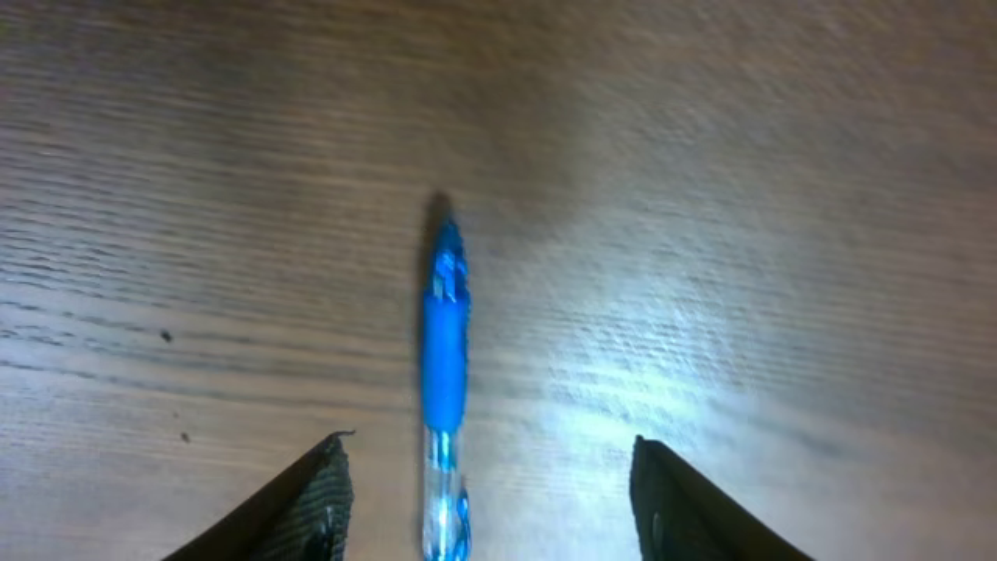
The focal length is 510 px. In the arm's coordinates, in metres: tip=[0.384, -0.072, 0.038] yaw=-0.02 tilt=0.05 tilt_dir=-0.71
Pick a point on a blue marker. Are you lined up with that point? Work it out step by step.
Blue marker: at (447, 296)
Going straight down, the gripper lands at: (487, 332)
Gap right in the image ≈ -0.009 m
Gap up in the image ≈ 0.016 m
Image right, in the arm's axes = (cos(yaw), sin(yaw)) = (cos(-0.02), sin(-0.02)) = (1.000, -0.020)
Image up, in the arm's axes = (-sin(yaw), cos(yaw)) = (0.020, 1.000)
Move = gap right * image right + gap up * image up = -0.009 * (1.000, -0.020) + 0.016 * (0.020, 1.000) = (-0.009, 0.016) m
New position = tip + move = (0.384, -0.072) + (-0.009, 0.016) = (0.375, -0.056) m
Distance to move = sqrt((-0.009)^2 + 0.016^2) = 0.018 m
Lined up (within 0.02 m)? 0.018 < 0.02, so yes
